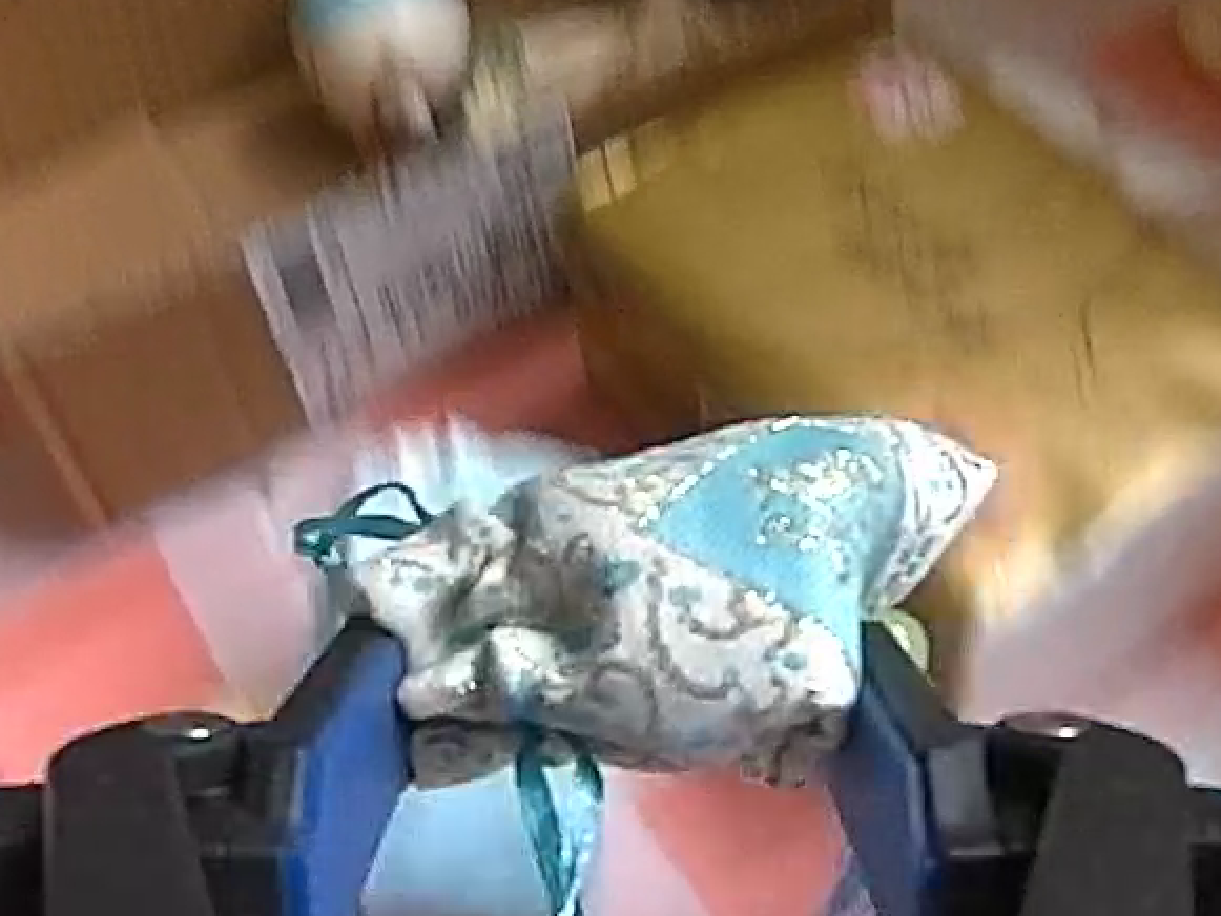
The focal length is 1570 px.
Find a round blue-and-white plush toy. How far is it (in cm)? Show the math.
Pixel: (377, 13)
Edges: (295, 46), (469, 27)
Span in the image = √((469 - 295)² + (46 - 27)²) = 175 px
True span ≈ 4.5 cm
Distance = focal length × true span / span in the image = 1570 × 4.5 / 175 = 40.4 cm
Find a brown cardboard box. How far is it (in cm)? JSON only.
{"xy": [95, 110], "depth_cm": 41.6}
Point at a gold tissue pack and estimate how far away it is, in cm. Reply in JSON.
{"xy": [843, 232], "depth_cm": 30.4}
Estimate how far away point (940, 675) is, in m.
0.254
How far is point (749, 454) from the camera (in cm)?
15.1
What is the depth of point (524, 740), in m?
0.140
